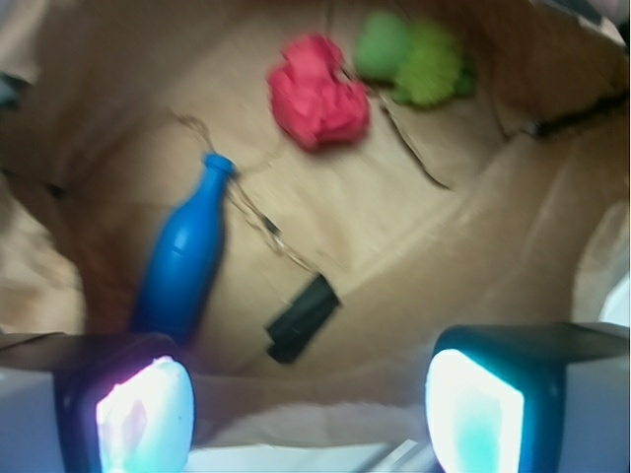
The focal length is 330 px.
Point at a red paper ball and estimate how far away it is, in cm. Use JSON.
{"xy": [318, 91], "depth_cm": 16.0}
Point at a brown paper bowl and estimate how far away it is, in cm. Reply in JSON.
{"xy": [463, 256], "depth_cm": 17.6}
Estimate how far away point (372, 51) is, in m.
0.175
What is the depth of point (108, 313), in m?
0.186
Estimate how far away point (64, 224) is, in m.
0.189
